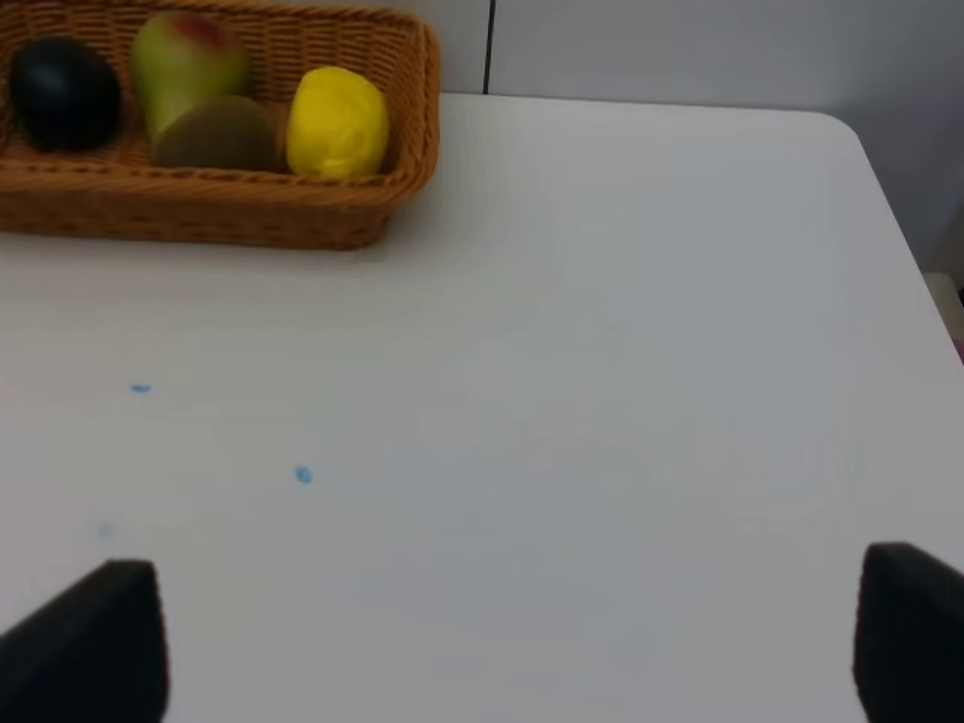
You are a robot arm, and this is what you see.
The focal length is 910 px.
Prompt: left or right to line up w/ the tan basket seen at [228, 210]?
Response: Left

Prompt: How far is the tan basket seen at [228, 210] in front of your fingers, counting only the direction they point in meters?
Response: 0.400 m

